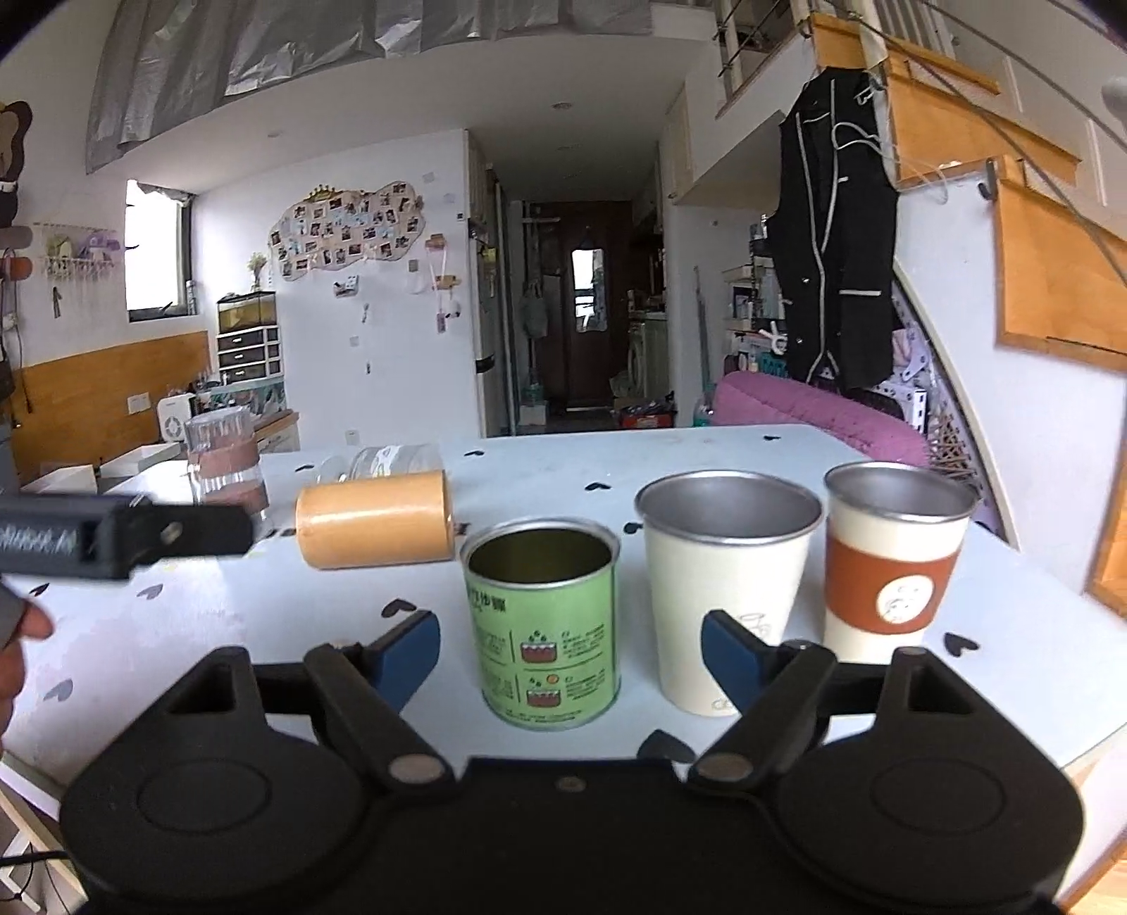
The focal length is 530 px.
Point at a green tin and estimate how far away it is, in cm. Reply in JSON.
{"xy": [542, 626], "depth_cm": 21.0}
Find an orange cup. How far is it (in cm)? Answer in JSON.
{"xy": [376, 519], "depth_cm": 36.8}
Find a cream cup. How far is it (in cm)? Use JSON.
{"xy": [729, 584], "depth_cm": 19.3}
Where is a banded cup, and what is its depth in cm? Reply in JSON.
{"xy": [895, 563], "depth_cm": 20.1}
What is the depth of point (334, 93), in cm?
149.7
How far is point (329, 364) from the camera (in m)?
2.550
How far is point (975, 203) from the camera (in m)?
0.466
